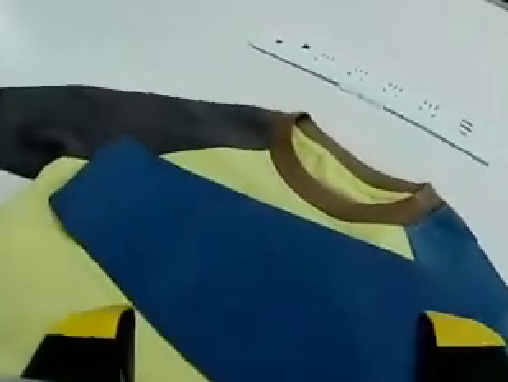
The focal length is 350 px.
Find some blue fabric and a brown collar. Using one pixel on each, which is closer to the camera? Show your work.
Blue fabric: pixel (290, 313), depth: about 16.7 cm
Brown collar: pixel (403, 211), depth: about 22.4 cm
Compare the depths: 16.7 < 22.4
Answer: blue fabric
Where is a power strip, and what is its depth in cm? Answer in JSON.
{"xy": [406, 101], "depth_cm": 32.4}
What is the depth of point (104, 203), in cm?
20.7
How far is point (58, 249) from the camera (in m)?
0.185
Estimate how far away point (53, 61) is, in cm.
37.6
